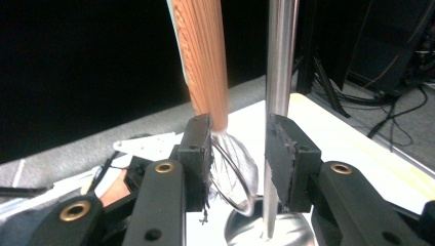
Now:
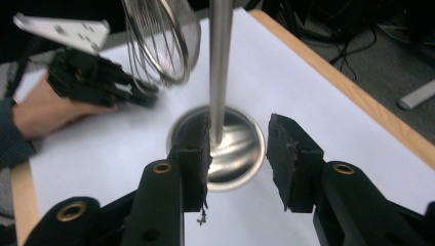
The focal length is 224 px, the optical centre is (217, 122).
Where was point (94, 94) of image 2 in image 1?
hidden
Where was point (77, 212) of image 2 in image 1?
on the gripper
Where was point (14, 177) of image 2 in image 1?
out of view
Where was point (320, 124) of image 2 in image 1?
hidden
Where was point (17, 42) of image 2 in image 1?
[91, 122]
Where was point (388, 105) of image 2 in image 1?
out of view
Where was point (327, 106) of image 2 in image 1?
[384, 191]
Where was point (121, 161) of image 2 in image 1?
out of view
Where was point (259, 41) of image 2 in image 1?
[301, 123]
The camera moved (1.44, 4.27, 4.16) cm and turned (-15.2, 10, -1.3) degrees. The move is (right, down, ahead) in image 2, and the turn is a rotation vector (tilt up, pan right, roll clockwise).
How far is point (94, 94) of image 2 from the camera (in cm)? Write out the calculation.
Match in image 1: hidden, so can't triangulate
Estimated depth ~ 28.8 cm
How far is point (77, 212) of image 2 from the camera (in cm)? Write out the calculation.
Match in image 1: it moves with the camera, so can't triangulate
Estimated depth ~ 5.5 cm
